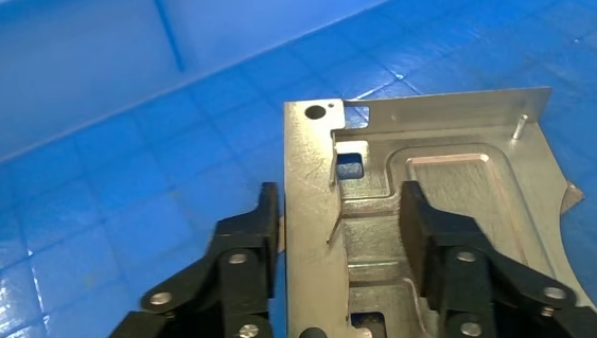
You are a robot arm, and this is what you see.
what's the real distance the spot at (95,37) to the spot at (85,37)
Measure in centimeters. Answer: Roughly 0.5 cm.
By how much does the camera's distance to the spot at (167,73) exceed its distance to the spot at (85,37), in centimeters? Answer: Just about 3.6 cm.
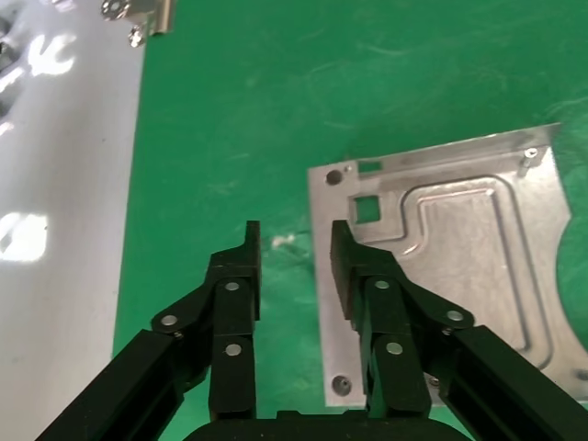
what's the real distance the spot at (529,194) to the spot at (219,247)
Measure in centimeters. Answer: Roughly 15.6 cm.
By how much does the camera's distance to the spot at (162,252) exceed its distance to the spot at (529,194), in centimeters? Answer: Just about 4.6 cm.
